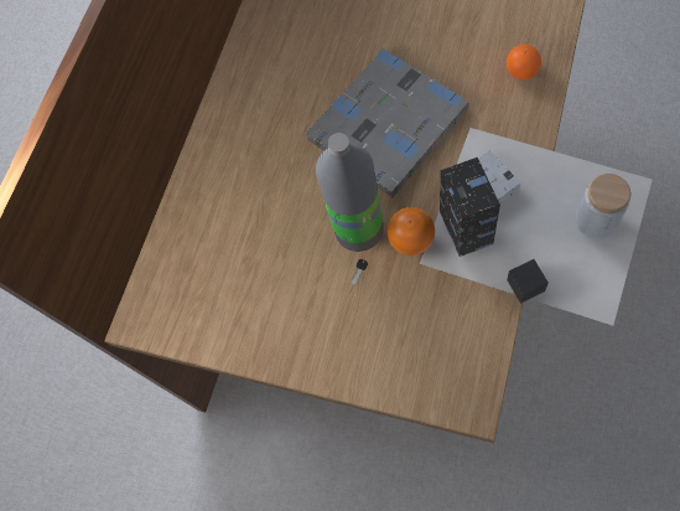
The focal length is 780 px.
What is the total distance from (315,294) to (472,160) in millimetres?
357

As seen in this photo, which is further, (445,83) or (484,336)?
(445,83)

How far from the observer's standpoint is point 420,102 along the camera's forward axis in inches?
56.53

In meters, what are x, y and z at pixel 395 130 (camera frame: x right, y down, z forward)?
(0.103, -0.229, 1.420)

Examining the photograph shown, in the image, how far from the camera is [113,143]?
124.3cm

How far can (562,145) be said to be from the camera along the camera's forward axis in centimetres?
210.6

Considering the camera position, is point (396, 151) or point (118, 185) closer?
point (118, 185)

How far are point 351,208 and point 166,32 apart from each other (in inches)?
17.73

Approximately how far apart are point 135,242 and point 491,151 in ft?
2.133

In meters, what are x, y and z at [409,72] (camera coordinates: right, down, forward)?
(0.132, -0.346, 1.462)

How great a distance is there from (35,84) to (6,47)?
18.0cm

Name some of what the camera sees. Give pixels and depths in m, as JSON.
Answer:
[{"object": "box", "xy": [392, 118], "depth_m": 1.430}, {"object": "jar", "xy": [603, 206], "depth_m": 1.217}, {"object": "bottle", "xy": [351, 194], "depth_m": 1.156}]

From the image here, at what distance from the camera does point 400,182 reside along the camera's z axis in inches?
54.51

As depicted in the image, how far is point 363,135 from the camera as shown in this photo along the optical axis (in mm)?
1424

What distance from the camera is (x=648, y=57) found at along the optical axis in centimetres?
217.6

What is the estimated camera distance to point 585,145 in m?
2.099

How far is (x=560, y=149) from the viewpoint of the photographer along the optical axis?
2103 millimetres

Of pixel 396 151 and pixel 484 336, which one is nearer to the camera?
pixel 484 336
